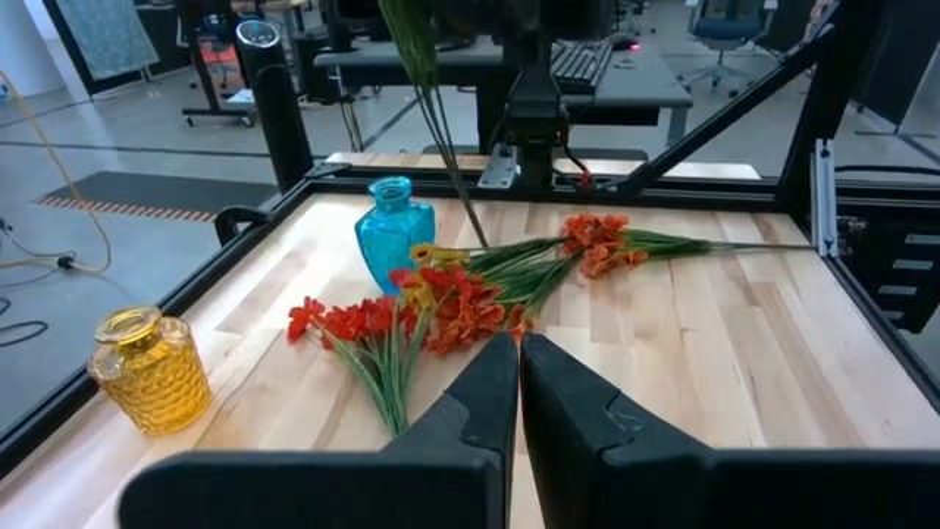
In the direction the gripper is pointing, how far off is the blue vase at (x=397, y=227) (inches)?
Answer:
15.0
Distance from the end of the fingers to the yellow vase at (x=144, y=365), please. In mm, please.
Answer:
369
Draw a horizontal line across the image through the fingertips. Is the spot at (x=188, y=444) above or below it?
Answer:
below
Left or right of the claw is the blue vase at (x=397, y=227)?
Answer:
left
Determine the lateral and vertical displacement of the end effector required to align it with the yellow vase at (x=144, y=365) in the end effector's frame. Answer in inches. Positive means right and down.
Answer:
[-10.4, 5.4]
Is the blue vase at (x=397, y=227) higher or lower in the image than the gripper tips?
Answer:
higher
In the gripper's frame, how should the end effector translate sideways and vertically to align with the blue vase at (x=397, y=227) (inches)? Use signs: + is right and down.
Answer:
[-3.6, 2.9]
